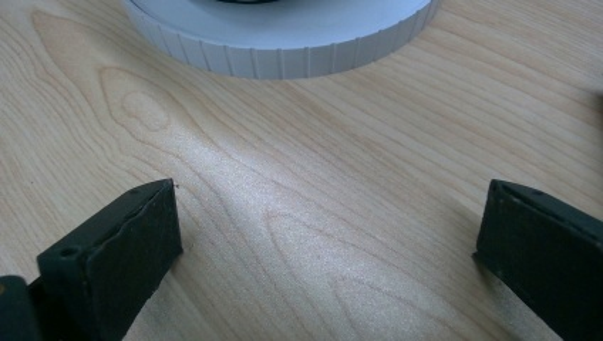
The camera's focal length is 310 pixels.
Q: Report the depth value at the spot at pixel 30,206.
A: approx. 4.0 inches
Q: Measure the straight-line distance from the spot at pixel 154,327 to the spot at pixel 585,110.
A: approx. 6.7 inches
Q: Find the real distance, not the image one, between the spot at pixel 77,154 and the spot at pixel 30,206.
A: approx. 0.9 inches
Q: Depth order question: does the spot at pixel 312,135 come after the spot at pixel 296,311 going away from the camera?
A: yes
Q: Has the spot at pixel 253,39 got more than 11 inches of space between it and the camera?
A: no
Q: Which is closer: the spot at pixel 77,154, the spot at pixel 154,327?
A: the spot at pixel 154,327
